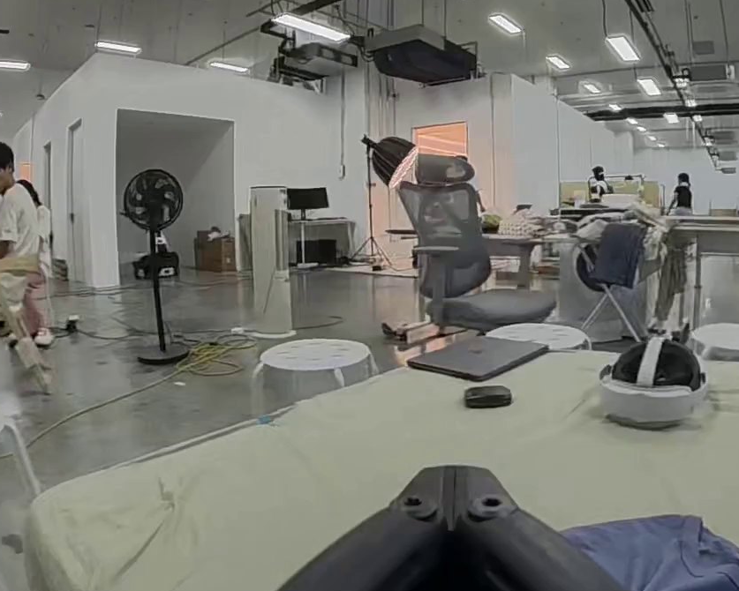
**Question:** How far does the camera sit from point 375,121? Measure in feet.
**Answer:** 26.0 ft

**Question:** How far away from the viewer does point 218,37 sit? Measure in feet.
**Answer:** 26.4 ft

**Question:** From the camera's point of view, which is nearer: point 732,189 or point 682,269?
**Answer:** Point 682,269

